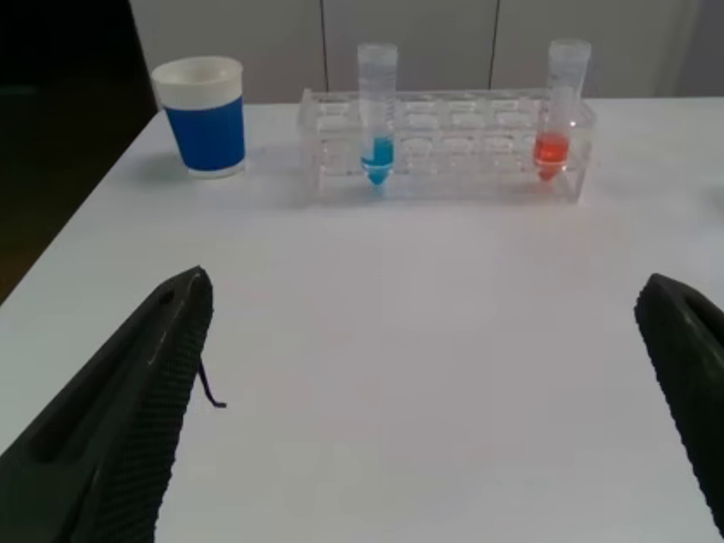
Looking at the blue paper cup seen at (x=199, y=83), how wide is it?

2.5 inches

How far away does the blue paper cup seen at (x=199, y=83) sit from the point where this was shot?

18.1 inches or so.

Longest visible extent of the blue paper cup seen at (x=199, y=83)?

Best guess, 4.2 inches.

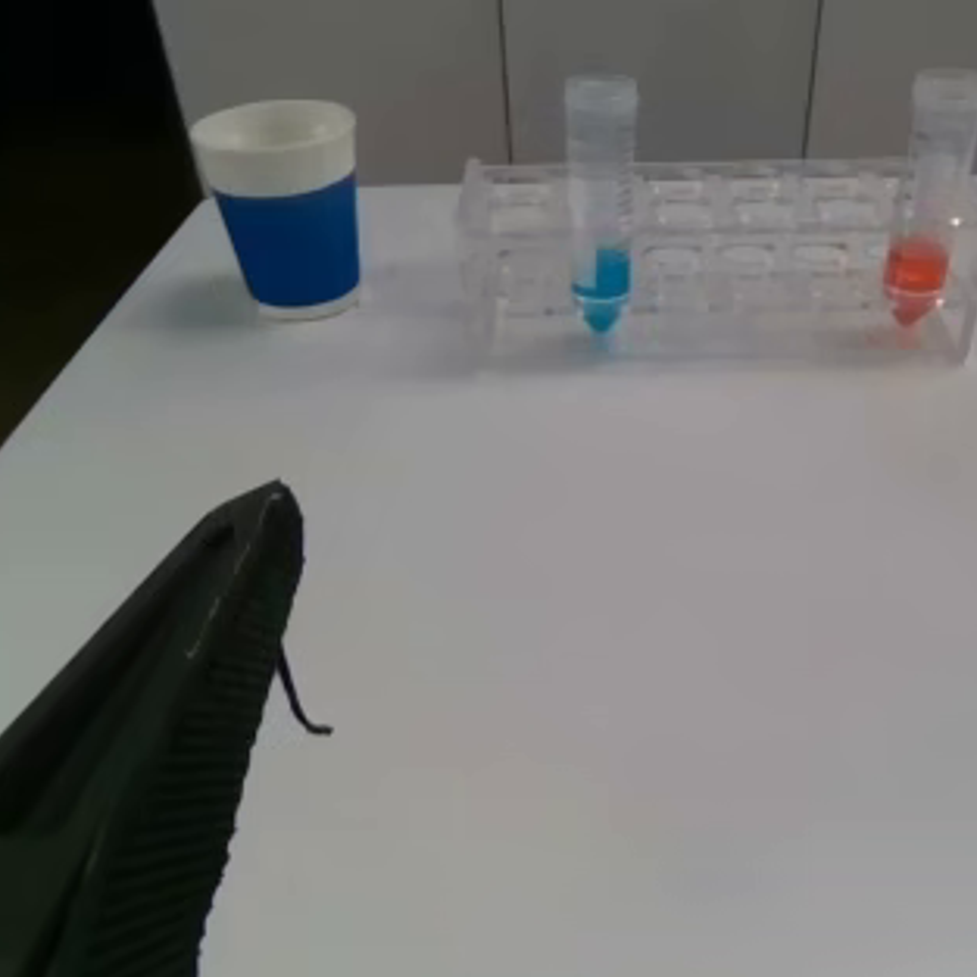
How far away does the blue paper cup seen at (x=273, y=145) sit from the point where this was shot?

19.9 inches or so.

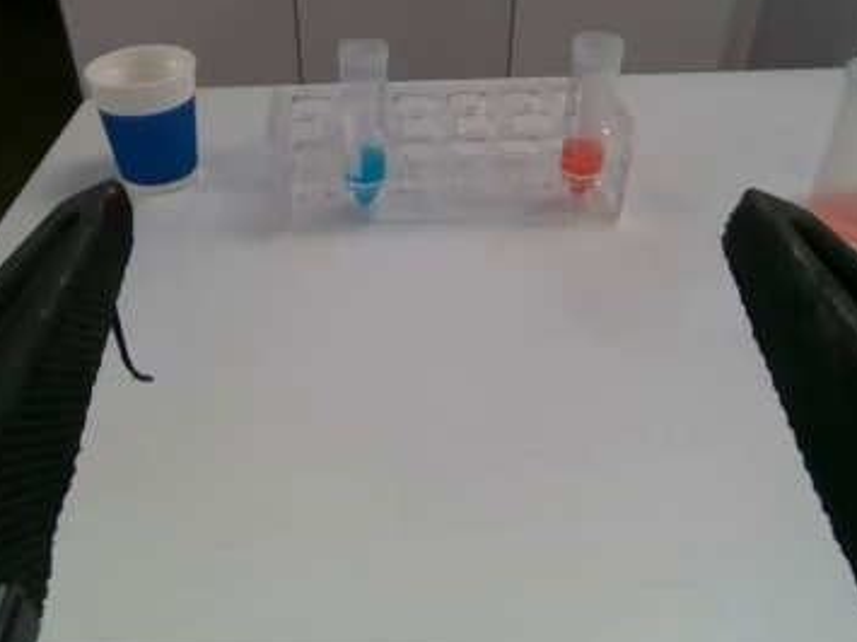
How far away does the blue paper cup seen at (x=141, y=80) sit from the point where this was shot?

22.7 inches or so.

